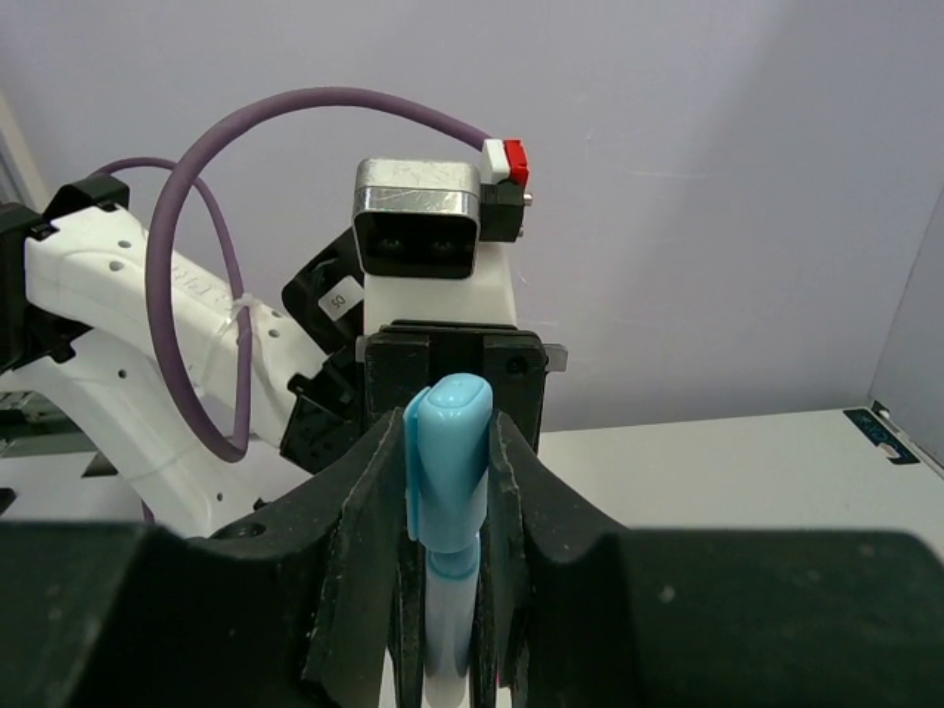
Prompt: How far back from the lens is the blue pen?
Response: About 12.7 centimeters

